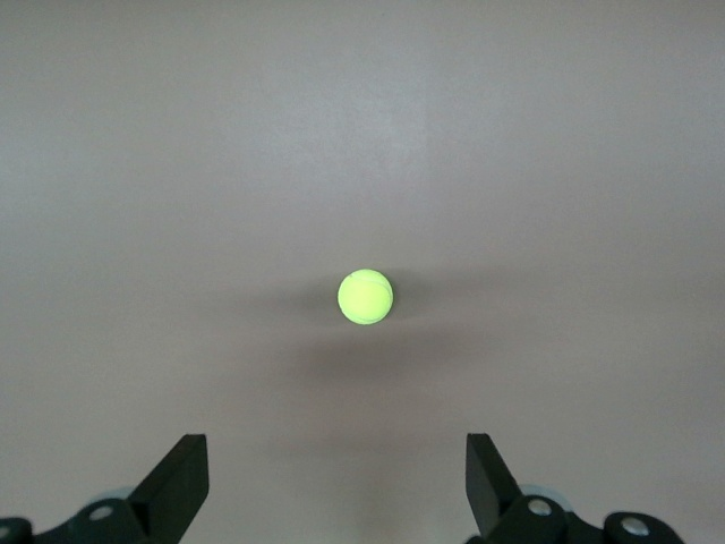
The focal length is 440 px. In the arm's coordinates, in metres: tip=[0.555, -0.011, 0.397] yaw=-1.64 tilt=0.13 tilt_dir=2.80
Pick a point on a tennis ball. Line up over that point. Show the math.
Tennis ball: at (366, 291)
Going straight down, the gripper lands at: (369, 259)
Error right in the picture ≈ 0.000 m
Error up in the picture ≈ -0.022 m
Picture right, in the arm's axes = (cos(yaw), sin(yaw)) = (cos(-1.64), sin(-1.64)) = (-0.069, -0.998)
Picture up, in the arm's axes = (-sin(yaw), cos(yaw)) = (0.998, -0.069)
Move = error right * picture right + error up * picture up = 0.000 * (-0.069, -0.998) + (-0.022) * (0.998, -0.069) = (-0.022, 0.002) m
Goal = tip + move = (0.555, -0.011) + (-0.022, 0.002) = (0.533, -0.009) m
Length of the move = sqrt((-0.022)^2 + 0.002^2) = 0.022 m
Lined up already (within 0.02 m)? 0.022 >= 0.02, so no
